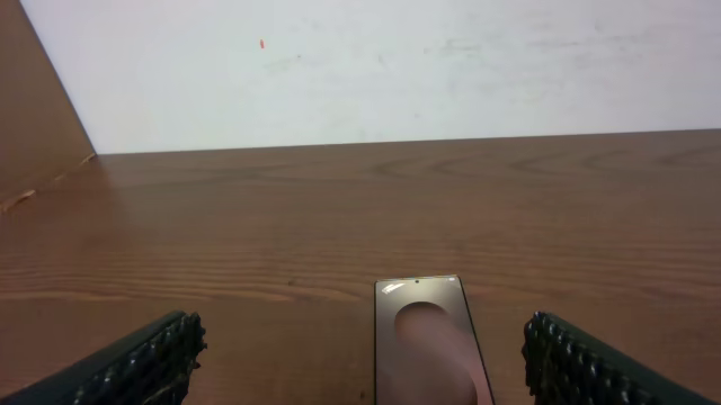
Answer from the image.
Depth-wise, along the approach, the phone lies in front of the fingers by 119 millimetres.
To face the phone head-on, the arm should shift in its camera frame down.
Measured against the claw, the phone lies right.
